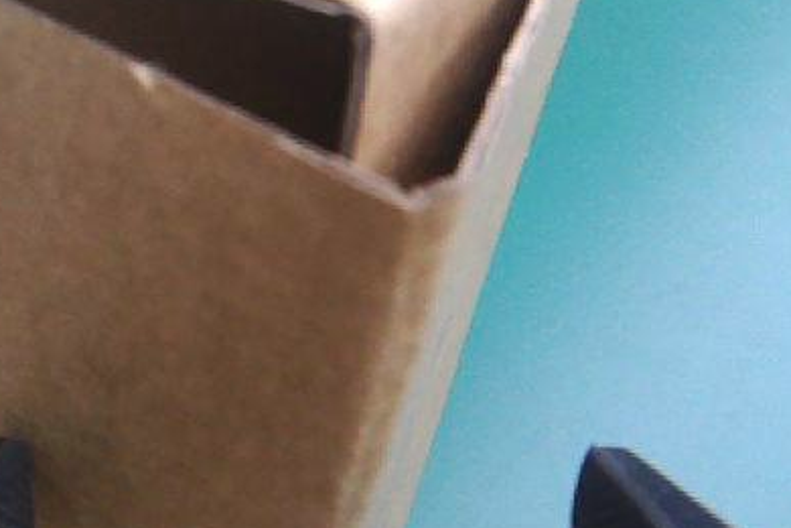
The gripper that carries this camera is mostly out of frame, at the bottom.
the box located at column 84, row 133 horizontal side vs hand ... left
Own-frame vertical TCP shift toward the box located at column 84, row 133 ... up
